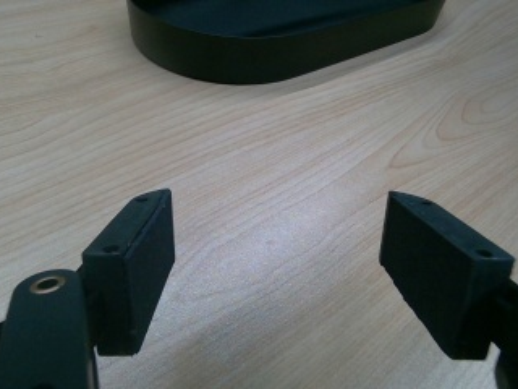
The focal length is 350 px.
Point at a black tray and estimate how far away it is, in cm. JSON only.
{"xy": [219, 41], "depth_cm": 20.5}
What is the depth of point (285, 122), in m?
0.203
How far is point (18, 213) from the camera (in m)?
0.149
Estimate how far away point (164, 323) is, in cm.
12.4
